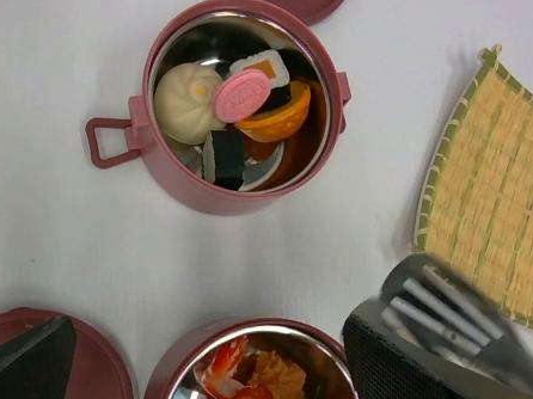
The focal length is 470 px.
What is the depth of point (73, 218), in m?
0.353
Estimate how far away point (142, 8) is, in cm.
37.7
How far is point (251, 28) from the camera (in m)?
0.346
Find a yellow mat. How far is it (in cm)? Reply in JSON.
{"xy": [507, 207], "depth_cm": 43.4}
